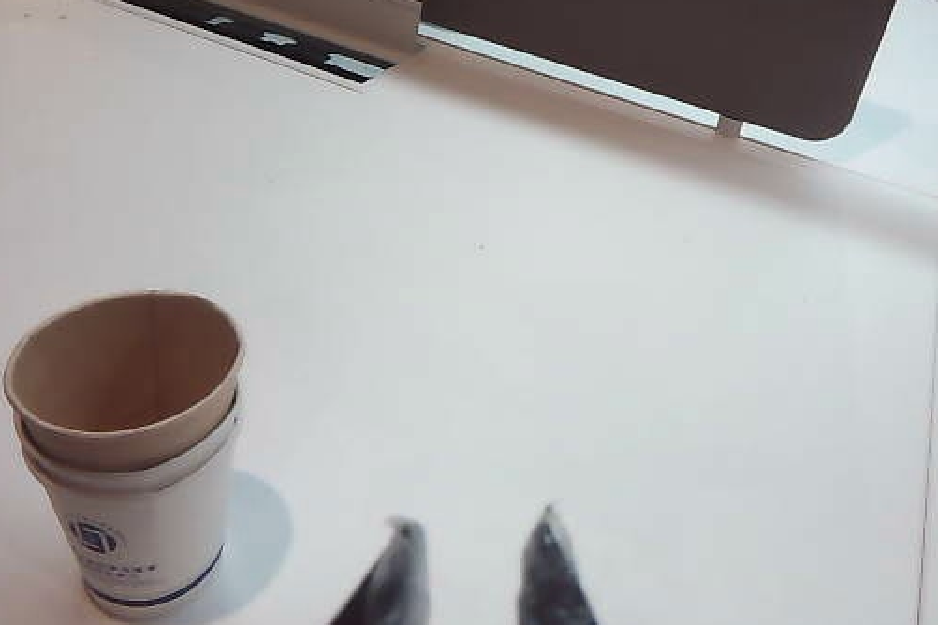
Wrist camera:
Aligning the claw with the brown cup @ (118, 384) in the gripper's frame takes 17.2 cm to the left and 16.3 cm down.
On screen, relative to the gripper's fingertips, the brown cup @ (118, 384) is higher.
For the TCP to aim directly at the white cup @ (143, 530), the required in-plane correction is 14.4 cm to the left and 18.3 cm down.
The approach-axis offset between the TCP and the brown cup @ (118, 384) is 18.8 cm.
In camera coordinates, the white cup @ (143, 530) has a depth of 30.9 cm.
